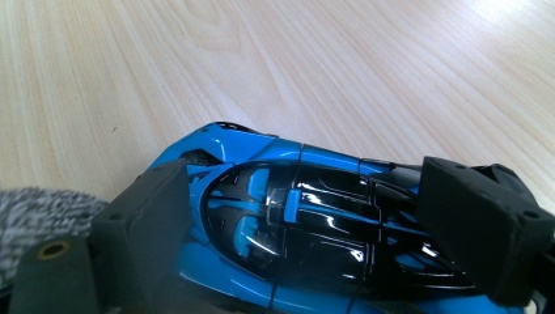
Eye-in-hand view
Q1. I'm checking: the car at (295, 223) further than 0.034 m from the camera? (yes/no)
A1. Yes

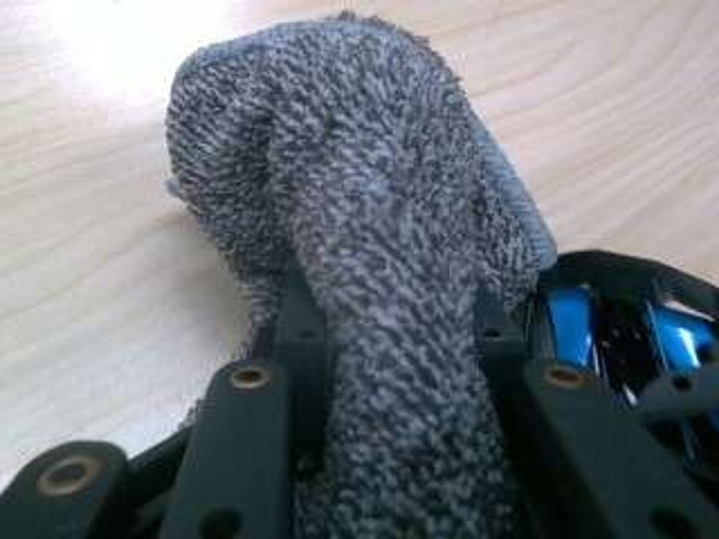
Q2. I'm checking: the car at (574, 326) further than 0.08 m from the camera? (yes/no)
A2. Yes

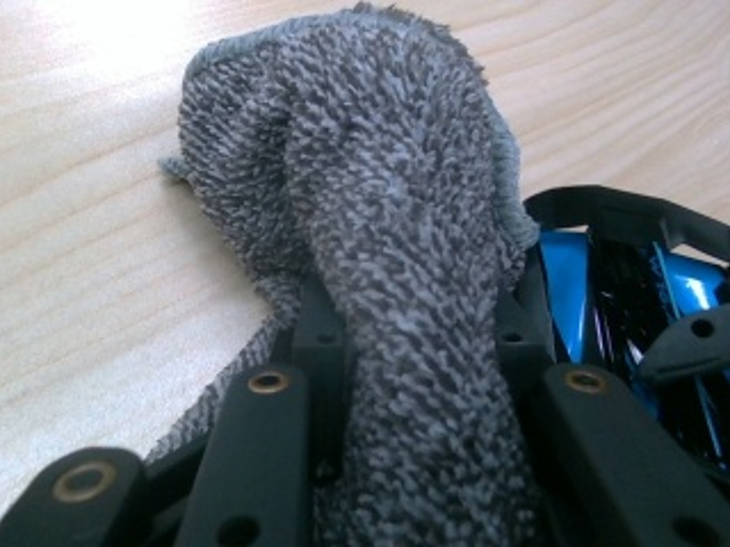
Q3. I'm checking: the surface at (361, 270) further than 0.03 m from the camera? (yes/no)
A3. Yes

